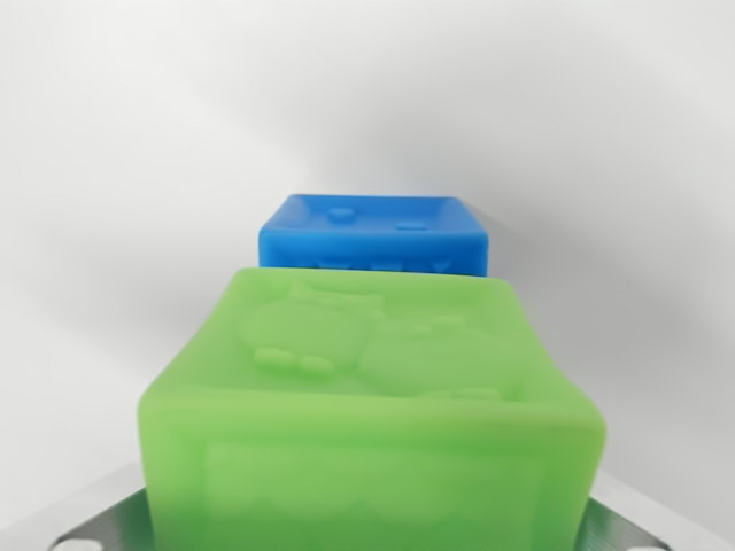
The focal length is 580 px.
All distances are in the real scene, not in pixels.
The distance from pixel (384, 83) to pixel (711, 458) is 17.1 centimeters.
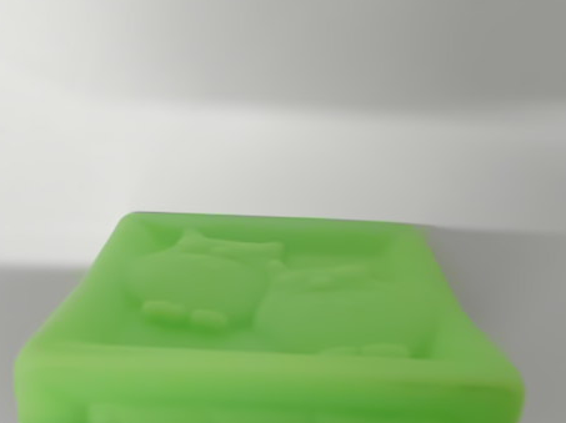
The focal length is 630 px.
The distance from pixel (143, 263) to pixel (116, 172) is 2.5 centimeters.
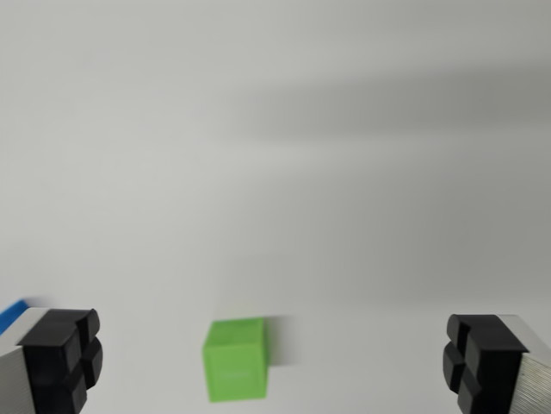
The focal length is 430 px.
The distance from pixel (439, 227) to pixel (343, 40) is 19.1 centimeters.
